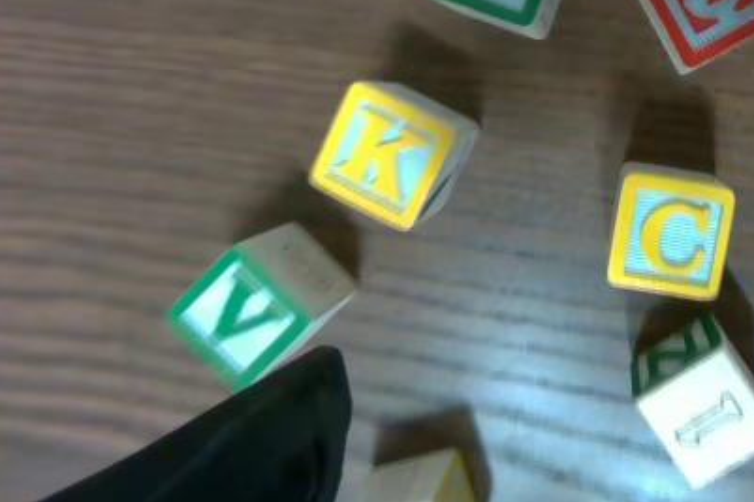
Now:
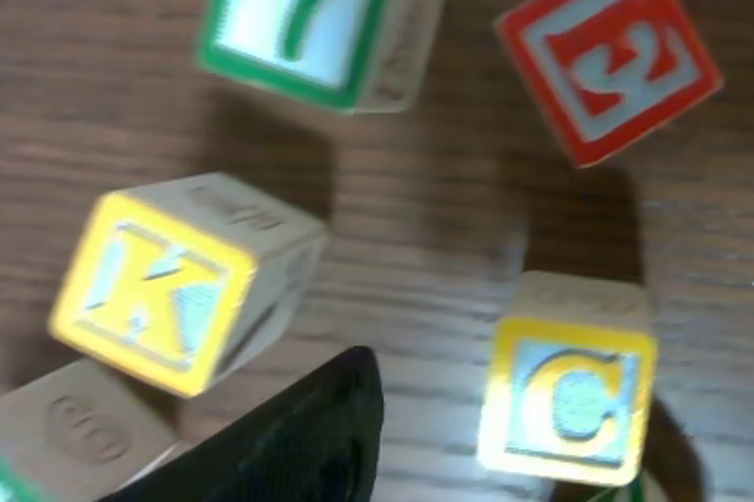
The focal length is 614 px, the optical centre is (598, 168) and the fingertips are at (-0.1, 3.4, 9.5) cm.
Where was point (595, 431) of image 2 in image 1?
[690, 260]
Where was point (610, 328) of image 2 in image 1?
[703, 184]
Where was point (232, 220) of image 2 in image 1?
[434, 106]
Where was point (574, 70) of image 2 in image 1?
[685, 1]
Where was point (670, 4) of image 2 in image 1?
out of view
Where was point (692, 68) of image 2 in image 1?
out of view
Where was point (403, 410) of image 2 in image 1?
[535, 270]
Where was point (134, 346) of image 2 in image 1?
[366, 193]
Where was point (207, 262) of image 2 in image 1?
[422, 132]
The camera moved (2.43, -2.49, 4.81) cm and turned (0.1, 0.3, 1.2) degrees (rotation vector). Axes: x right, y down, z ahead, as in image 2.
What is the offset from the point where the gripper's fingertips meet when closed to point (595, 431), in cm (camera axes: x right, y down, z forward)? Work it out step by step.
In image 1: (690, 260)
Lens distortion: small
With the camera's turn undone = (690, 260) rotated by (-0.1, -0.3, -1.2) degrees = (689, 259)
Shift in y = 259 - 431 = -172 px
Pixels from centre = 259 - 168 = 91 px
Depth = (focal length * move down - pixels from centre * move ahead) / shift = (614 * (-2.49) - 91 * 4.81) / (-172) = (-1528.86 - 437.71) / (-172) = -1966.57 / (-172) = 11.4 cm
Right of the camera = (x - centre x) * depth / focal length = (595 - 598) * 11.4 / 614 = -0.1 cm
Down from the camera = (y - centre y) * depth / focal length = (431 - 168) * 11.4 / 614 = 4.9 cm
Offset = (right, down, depth) - fingertips = (-0.1, 4.9, 11.4) - (-0.1, 3.4, 9.5) = (0.0, 1.5, 1.9) cm
Between the fingers? no
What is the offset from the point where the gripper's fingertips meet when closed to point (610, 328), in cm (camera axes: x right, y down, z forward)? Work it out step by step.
In image 1: (703, 184)
Lens distortion: small
With the camera's turn undone = (703, 184) rotated by (-0.1, -0.3, -1.2) degrees = (700, 183)
Shift in y = 183 - 328 = -145 px
Pixels from centre = 183 - 168 = 15 px
Depth = (focal length * move down - pixels from centre * move ahead) / shift = (614 * (-2.49) - 15 * 4.81) / (-145) = (-1528.86 - 72.15) / (-145) = -1601.01 / (-145) = 11.0 cm
Right of the camera = (x - centre x) * depth / focal length = (610 - 598) * 11.0 / 614 = 0.2 cm
Down from the camera = (y - centre y) * depth / focal length = (328 - 168) * 11.0 / 614 = 2.9 cm
Offset = (right, down, depth) - fingertips = (0.2, 2.9, 11.0) - (-0.1, 3.4, 9.5) = (0.3, -0.5, 1.5) cm
Between the fingers? no
